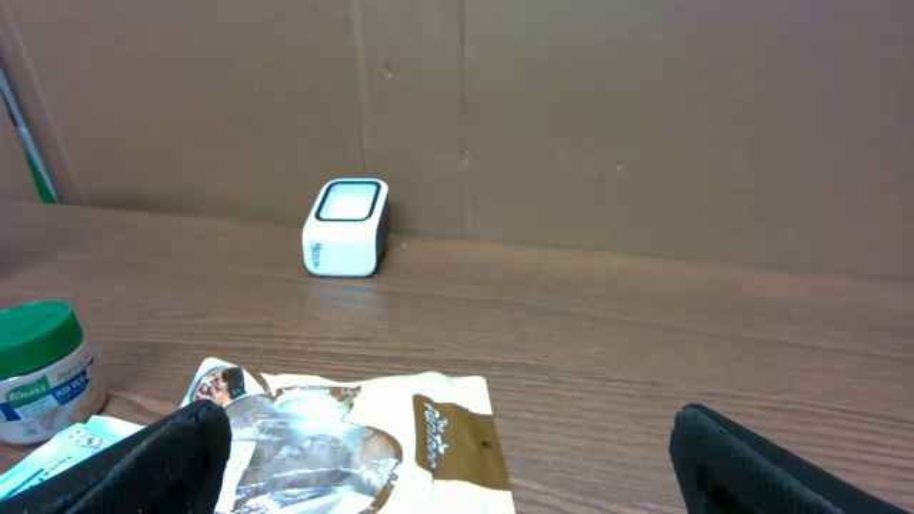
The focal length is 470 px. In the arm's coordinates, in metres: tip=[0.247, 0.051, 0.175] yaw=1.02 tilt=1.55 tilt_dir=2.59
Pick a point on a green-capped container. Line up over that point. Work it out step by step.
Green-capped container: at (52, 386)
Going straight down, the gripper lands: below the picture
Error right in the picture: about -0.284 m
Error up in the picture: about 0.179 m
Picture right, in the arm's axes = (cos(yaw), sin(yaw)) = (cos(1.02), sin(1.02)) = (0.523, 0.852)
Picture up, in the arm's axes = (-sin(yaw), cos(yaw)) = (-0.852, 0.523)
Move = error right * picture right + error up * picture up = -0.284 * (0.523, 0.852) + 0.179 * (-0.852, 0.523) = (-0.301, -0.148) m
Goal = tip + move = (0.247, 0.051) + (-0.301, -0.148) = (-0.054, -0.097) m
Distance to move = sqrt((-0.301)^2 + (-0.148)^2) = 0.335 m
Lined up already (within 0.02 m)? 0.335 >= 0.02, so no
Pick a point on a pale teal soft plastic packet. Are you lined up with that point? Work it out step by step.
Pale teal soft plastic packet: at (90, 436)
Going straight down, the gripper lands: below the picture
Error right in the picture: about -0.244 m
Error up in the picture: about 0.151 m
Picture right, in the arm's axes = (cos(yaw), sin(yaw)) = (cos(1.02), sin(1.02)) = (0.523, 0.852)
Picture up, in the arm's axes = (-sin(yaw), cos(yaw)) = (-0.852, 0.523)
Move = error right * picture right + error up * picture up = -0.244 * (0.523, 0.852) + 0.151 * (-0.852, 0.523) = (-0.256, -0.129) m
Goal = tip + move = (0.247, 0.051) + (-0.256, -0.129) = (-0.009, -0.078) m
Distance to move = sqrt((-0.256)^2 + (-0.129)^2) = 0.287 m
Lined up (within 0.02 m)? 0.287 >= 0.02, so no
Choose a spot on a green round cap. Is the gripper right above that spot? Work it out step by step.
Green round cap: at (39, 326)
Going straight down, the gripper lands: below the picture
Error right in the picture: about -0.292 m
Error up in the picture: about 0.196 m
Picture right, in the arm's axes = (cos(yaw), sin(yaw)) = (cos(1.02), sin(1.02)) = (0.523, 0.852)
Picture up, in the arm's axes = (-sin(yaw), cos(yaw)) = (-0.852, 0.523)
Move = error right * picture right + error up * picture up = -0.292 * (0.523, 0.852) + 0.196 * (-0.852, 0.523) = (-0.320, -0.146) m
Goal = tip + move = (0.247, 0.051) + (-0.320, -0.146) = (-0.073, -0.095) m
Distance to move = sqrt((-0.320)^2 + (-0.146)^2) = 0.352 m
Lined up (within 0.02 m)? 0.352 >= 0.02, so no
